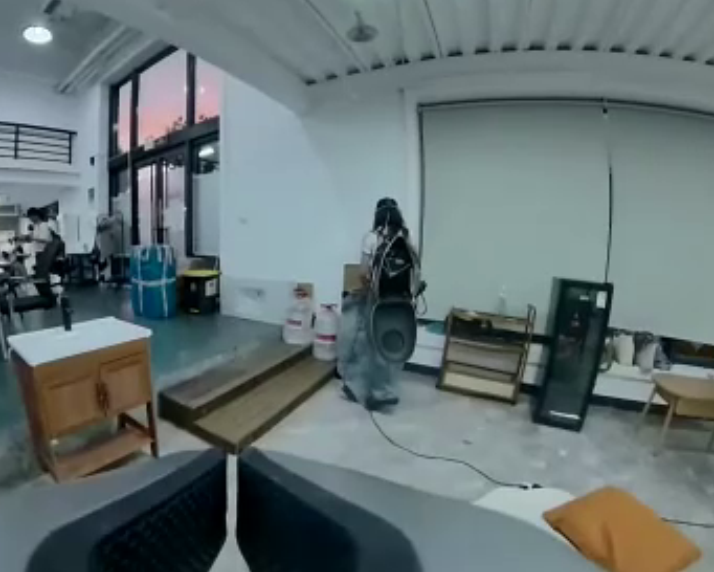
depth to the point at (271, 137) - 3529 millimeters
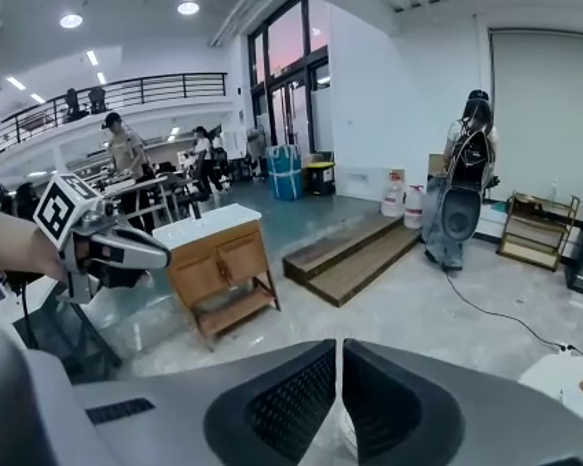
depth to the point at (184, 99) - 5853 millimeters
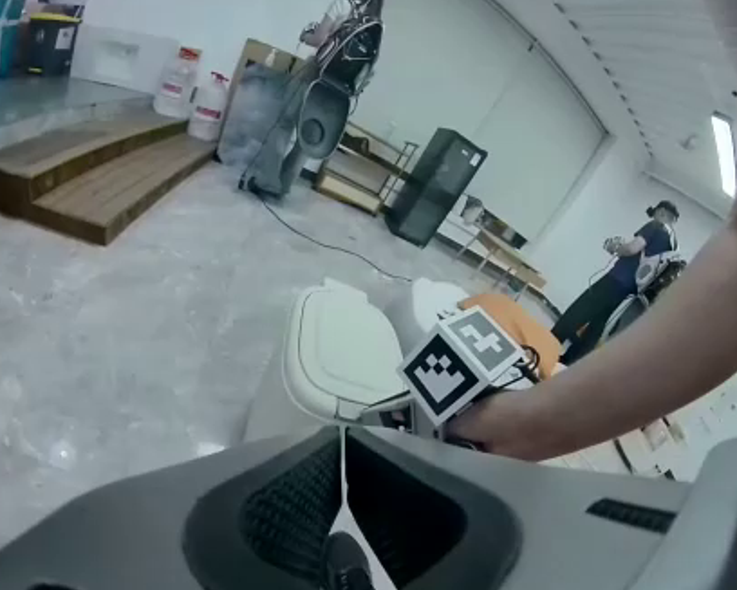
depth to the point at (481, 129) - 2713 millimeters
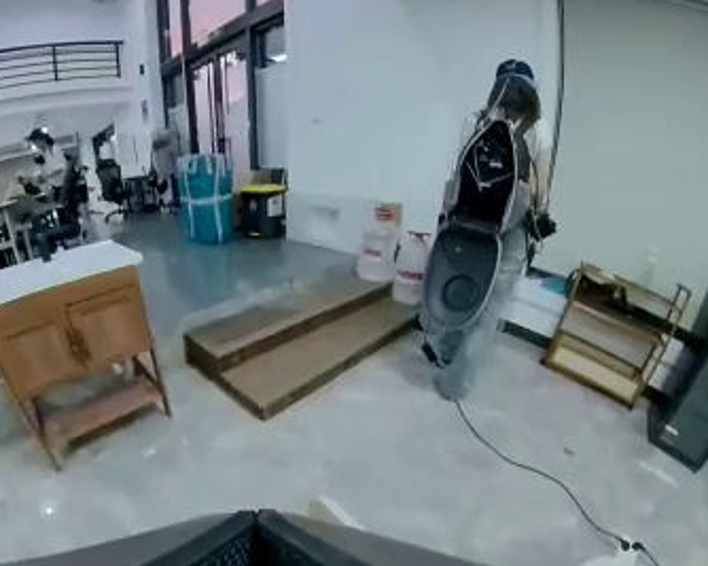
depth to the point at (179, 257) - 2712 millimeters
